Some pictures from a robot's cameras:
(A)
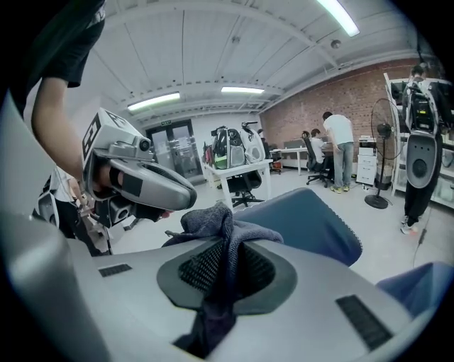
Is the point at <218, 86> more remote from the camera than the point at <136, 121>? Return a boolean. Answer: False
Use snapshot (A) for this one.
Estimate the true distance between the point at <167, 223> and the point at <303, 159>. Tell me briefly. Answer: approx 13.9 feet
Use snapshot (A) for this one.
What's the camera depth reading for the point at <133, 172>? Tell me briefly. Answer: Estimated at 0.3 feet.
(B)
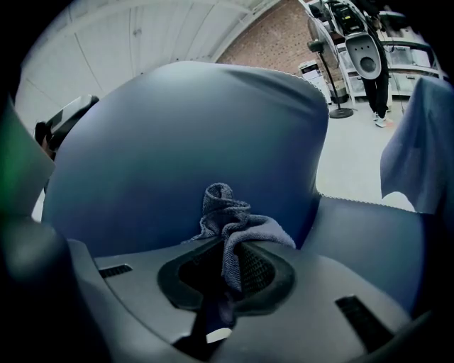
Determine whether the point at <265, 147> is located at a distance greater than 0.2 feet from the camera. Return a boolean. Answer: True
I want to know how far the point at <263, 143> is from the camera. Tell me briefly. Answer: Close to 0.5 feet.
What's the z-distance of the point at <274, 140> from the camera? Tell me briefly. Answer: Close to 0.5 feet.
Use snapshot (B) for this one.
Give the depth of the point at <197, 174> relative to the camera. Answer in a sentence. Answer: The camera is 0.4 feet from the point at <197, 174>.
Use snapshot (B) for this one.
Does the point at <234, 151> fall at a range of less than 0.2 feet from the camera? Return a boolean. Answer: False
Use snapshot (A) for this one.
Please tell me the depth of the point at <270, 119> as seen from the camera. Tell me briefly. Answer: 13.8 feet from the camera.
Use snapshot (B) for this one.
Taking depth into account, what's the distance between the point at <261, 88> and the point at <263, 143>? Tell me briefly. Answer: Roughly 0.3 feet in a straight line.
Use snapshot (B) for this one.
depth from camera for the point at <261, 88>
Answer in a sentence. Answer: It's 0.4 feet away.
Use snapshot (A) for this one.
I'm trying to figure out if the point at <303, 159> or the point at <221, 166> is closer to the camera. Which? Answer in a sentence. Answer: The point at <221, 166> is closer to the camera.
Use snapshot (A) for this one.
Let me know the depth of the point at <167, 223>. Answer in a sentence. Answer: The point at <167, 223> sits about 5.9 feet away.
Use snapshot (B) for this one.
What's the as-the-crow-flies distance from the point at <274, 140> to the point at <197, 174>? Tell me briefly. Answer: Estimated: 0.4 feet.
